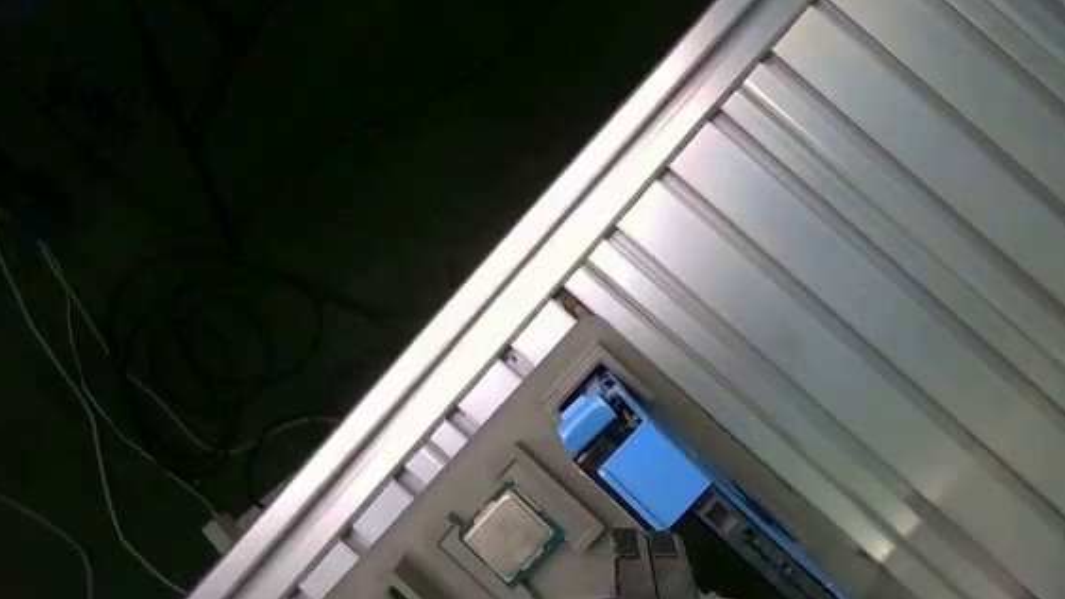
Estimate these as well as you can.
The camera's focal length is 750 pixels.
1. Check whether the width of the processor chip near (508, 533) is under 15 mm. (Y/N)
N
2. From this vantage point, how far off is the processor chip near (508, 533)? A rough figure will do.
14 in
